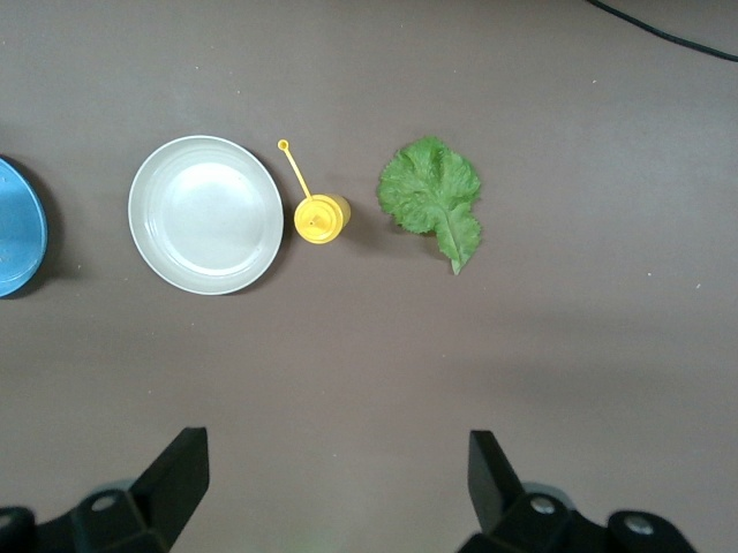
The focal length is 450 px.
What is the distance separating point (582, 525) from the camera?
10.4 cm

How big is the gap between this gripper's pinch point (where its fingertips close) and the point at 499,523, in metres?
0.07

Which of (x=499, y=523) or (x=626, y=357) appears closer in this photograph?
(x=499, y=523)

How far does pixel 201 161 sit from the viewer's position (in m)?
0.56

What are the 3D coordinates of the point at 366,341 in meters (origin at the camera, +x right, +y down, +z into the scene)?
(-0.008, 0.085, 0.600)

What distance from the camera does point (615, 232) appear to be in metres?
0.56

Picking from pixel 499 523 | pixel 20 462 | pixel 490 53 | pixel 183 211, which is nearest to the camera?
pixel 499 523

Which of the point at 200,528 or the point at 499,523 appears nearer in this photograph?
the point at 499,523

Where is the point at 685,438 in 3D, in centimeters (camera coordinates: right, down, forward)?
(42.9, 21.9, 60.4)

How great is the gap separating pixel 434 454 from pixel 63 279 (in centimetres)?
56.5

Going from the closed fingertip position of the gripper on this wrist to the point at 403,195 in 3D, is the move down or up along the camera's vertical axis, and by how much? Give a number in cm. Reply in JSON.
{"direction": "up", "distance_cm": 16.2}

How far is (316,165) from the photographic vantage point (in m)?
0.56

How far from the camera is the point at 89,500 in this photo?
0.11 meters

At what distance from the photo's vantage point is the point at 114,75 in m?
0.55

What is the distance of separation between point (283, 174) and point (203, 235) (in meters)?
0.13

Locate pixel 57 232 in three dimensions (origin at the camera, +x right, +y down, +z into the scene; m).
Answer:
(-0.422, -0.062, 0.592)

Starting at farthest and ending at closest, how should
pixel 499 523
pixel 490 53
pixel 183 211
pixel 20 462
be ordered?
pixel 20 462, pixel 183 211, pixel 490 53, pixel 499 523

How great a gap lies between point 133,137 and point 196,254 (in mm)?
167

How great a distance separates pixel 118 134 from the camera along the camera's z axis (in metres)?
0.56

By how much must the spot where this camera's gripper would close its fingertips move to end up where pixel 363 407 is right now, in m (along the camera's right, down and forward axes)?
(0.000, 0.119, 0.453)

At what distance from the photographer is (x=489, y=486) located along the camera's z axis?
0.397 feet

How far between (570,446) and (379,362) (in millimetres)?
290

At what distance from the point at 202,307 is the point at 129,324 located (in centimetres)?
10.8

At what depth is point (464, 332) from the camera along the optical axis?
59.1cm

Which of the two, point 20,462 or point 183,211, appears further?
point 20,462

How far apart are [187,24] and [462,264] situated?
44.8 cm

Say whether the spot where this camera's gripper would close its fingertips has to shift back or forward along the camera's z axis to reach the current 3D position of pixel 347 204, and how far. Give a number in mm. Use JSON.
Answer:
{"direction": "forward", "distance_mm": 383}
